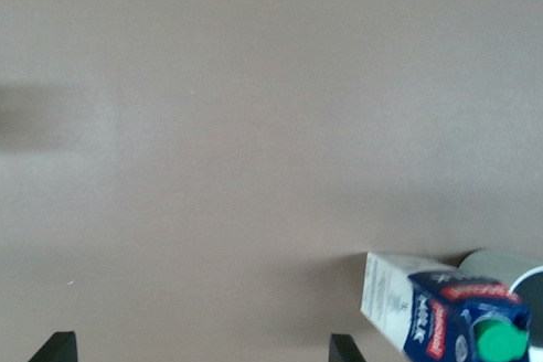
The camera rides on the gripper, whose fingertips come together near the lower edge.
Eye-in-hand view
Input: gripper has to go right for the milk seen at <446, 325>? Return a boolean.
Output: true
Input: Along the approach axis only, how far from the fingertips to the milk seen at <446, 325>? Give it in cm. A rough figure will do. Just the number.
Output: 16
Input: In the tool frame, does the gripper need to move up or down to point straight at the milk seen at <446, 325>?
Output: down
